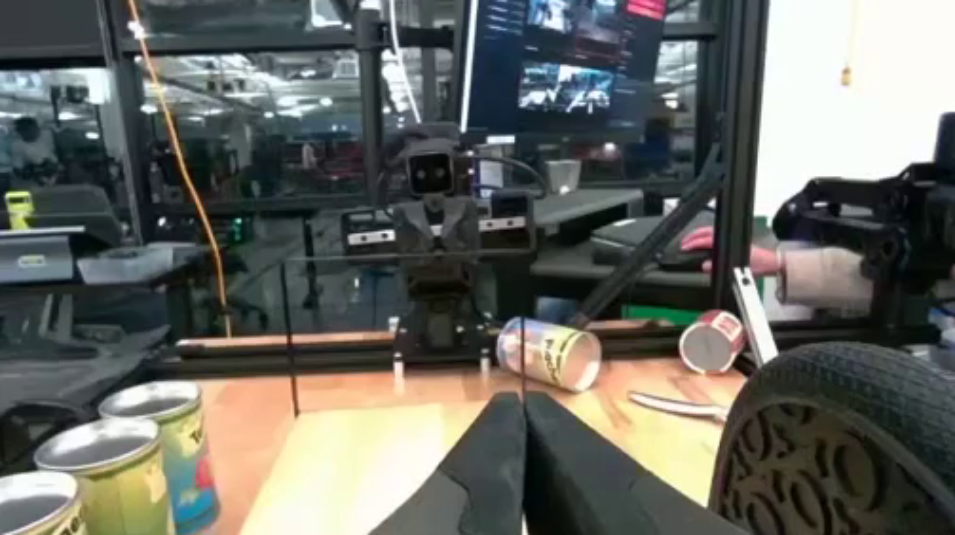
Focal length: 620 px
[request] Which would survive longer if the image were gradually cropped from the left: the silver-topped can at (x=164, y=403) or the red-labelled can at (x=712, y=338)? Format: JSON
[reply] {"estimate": "the red-labelled can"}
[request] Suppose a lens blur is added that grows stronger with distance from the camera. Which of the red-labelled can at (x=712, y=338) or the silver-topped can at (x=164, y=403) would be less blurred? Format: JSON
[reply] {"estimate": "the silver-topped can"}
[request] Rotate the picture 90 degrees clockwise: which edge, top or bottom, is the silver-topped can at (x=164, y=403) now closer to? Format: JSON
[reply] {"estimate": "top"}
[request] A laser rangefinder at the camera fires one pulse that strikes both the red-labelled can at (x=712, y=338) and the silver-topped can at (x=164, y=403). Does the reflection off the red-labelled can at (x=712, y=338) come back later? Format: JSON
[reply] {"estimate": "yes"}
